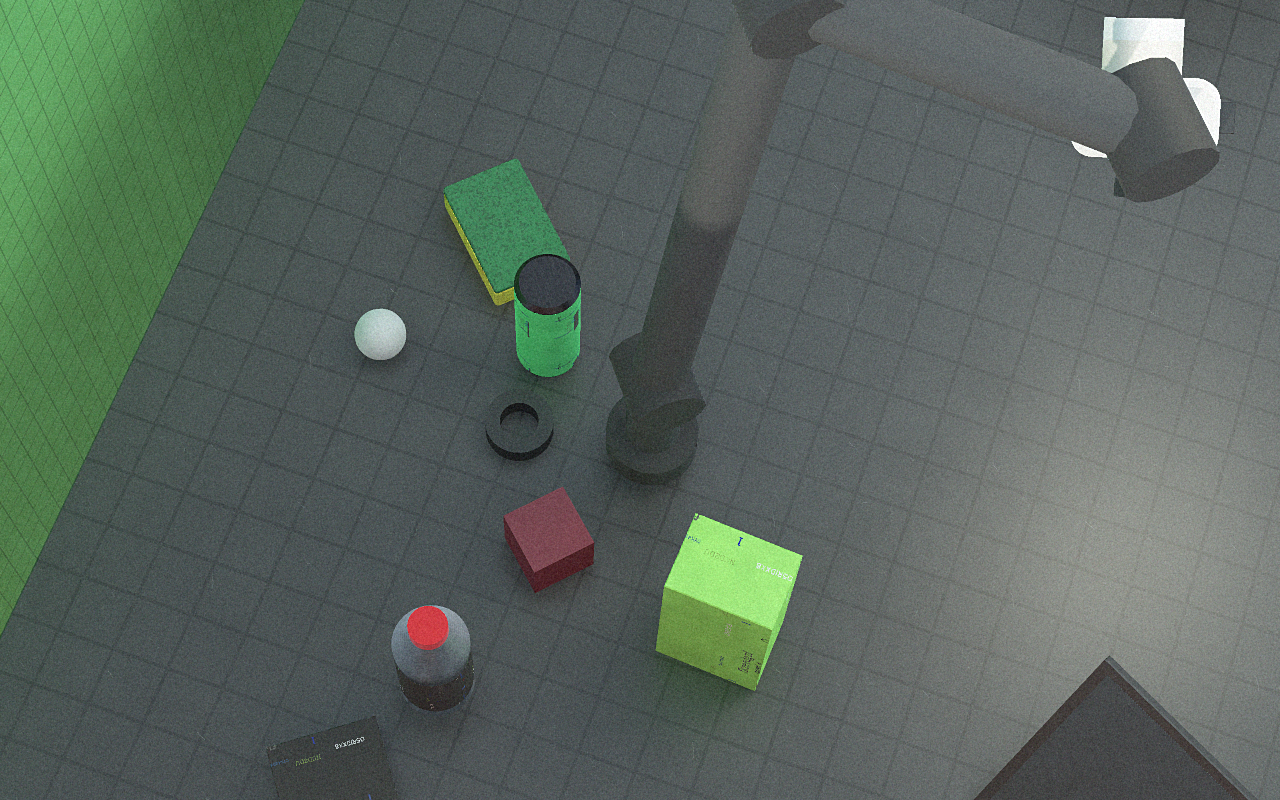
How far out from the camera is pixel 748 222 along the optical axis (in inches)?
79.16

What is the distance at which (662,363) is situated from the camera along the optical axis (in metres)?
1.726

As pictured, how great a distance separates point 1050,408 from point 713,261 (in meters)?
0.486

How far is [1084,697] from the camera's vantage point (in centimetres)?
171.9

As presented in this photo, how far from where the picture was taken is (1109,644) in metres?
1.876

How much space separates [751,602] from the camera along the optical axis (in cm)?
170.4

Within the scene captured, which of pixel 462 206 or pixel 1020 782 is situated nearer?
pixel 1020 782

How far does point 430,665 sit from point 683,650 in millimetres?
214

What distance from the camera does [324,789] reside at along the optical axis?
1.782 metres

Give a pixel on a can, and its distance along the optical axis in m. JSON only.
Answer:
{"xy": [547, 314], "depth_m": 1.829}

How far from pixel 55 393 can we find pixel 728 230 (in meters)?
1.074

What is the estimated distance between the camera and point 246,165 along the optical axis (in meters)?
2.016

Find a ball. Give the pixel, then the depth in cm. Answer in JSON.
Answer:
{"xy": [380, 334], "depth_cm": 191.5}

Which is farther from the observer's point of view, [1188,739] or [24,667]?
[24,667]

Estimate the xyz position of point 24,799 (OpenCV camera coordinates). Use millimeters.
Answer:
(-476, 309, 1801)

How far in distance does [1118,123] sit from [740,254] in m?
0.700

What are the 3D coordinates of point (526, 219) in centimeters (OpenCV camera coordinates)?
(-9.6, -15.3, 197.0)

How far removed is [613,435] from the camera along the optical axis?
189.4 cm

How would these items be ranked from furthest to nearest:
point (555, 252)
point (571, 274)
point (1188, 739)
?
point (555, 252), point (571, 274), point (1188, 739)
